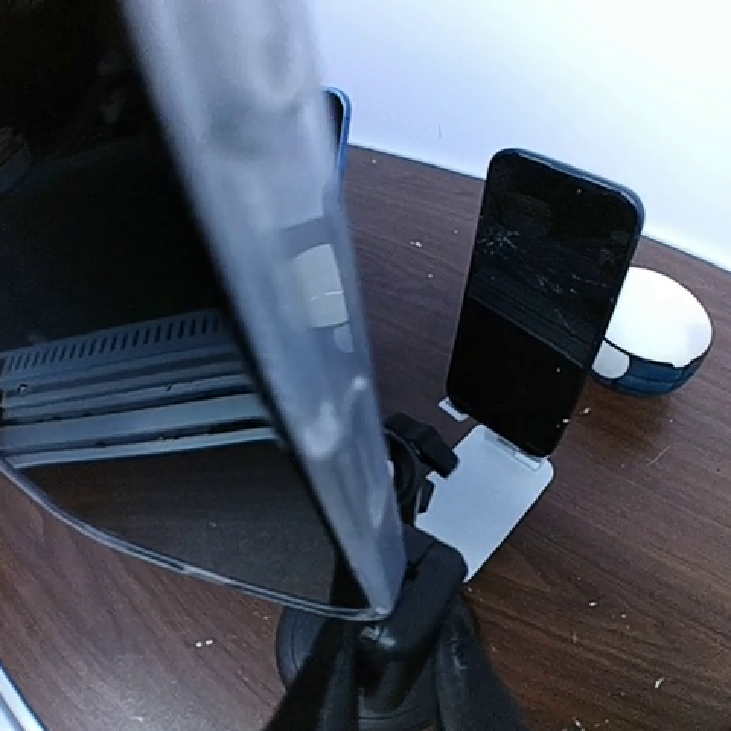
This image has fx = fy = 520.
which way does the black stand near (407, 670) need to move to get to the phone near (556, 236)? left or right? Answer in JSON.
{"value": "right"}
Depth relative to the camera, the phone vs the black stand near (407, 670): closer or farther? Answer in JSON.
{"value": "farther"}
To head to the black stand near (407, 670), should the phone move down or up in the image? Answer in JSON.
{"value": "down"}
